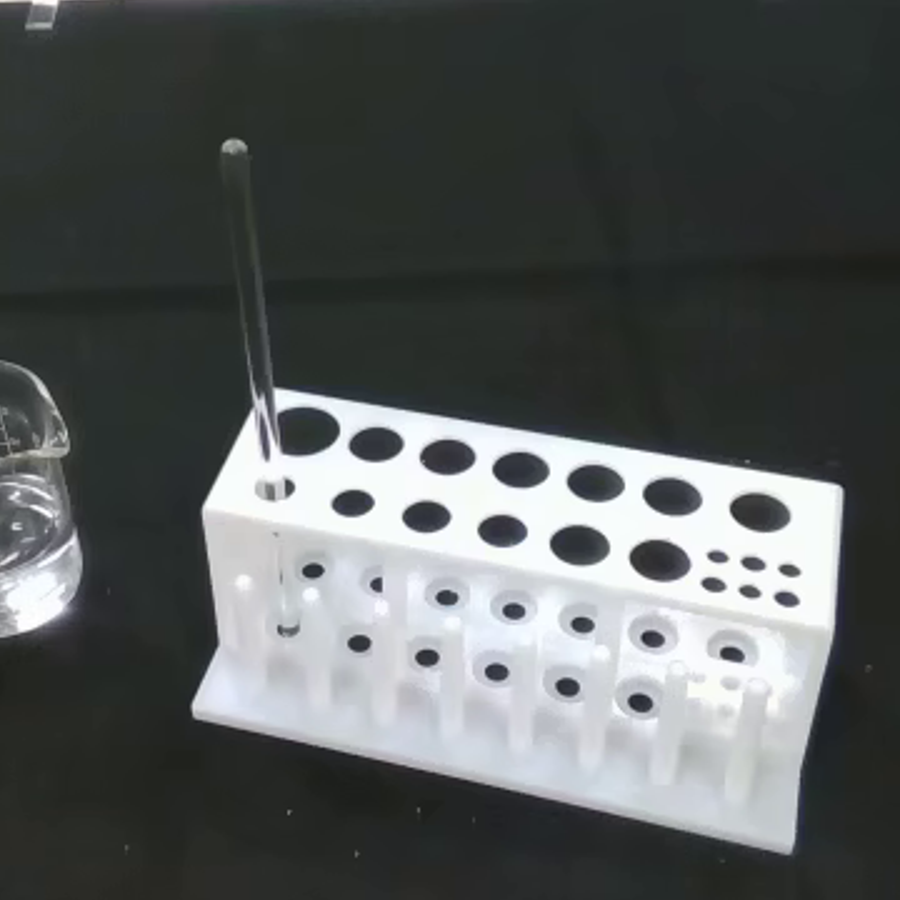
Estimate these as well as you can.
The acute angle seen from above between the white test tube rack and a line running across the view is 13°.
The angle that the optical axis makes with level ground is 45°.
